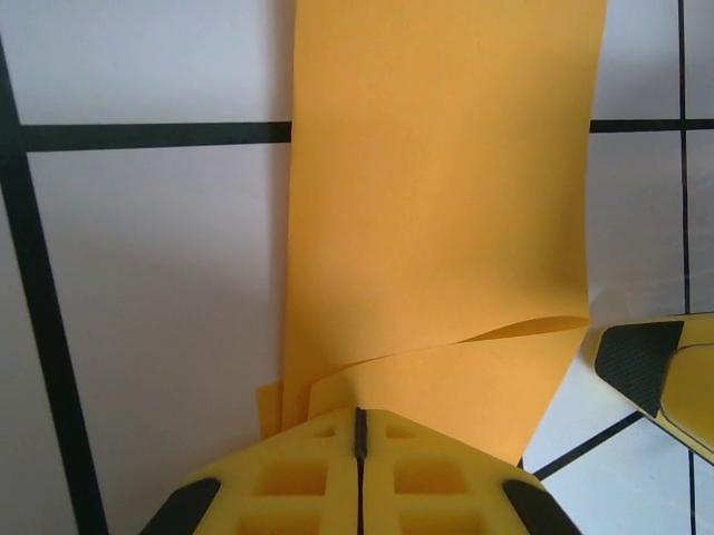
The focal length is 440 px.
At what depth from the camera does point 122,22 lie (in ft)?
0.231

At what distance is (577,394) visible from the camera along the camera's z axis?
0.137 m

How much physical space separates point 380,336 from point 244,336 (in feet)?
0.099

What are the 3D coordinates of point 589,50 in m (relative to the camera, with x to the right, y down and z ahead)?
(0.069, -0.065, 0.129)

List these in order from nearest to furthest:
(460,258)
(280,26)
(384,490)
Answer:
(384,490)
(280,26)
(460,258)

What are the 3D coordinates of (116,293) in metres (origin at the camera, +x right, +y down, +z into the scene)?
(-0.039, 0.004, 0.072)

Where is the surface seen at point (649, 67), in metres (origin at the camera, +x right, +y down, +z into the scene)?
(0.100, -0.068, 0.147)

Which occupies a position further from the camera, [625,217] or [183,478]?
[625,217]

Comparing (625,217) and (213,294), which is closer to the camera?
(213,294)

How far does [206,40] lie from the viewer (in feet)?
0.252

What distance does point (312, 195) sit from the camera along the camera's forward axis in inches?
3.45

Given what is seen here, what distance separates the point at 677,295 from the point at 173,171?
0.180 metres

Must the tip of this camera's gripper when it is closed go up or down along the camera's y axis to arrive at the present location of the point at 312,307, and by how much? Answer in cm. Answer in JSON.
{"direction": "up", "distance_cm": 2.7}

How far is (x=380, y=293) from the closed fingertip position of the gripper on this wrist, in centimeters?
2.9

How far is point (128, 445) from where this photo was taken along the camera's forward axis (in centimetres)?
7.4

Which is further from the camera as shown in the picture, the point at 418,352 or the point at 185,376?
the point at 418,352

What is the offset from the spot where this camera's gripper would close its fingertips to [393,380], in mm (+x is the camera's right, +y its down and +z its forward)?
(7, -9, 6)

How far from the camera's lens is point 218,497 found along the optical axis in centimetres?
6.0

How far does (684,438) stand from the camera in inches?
4.98

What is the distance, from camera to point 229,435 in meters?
0.083

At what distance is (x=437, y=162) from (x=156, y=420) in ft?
0.257

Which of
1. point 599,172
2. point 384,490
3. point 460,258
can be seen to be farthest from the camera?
point 599,172

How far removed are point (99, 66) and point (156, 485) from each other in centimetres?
7.1

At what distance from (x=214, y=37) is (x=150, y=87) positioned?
15 mm

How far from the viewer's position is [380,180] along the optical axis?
3.71 inches

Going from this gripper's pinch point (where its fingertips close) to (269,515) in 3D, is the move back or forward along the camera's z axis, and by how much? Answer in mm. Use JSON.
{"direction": "back", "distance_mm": 35}

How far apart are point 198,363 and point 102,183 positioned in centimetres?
3.4
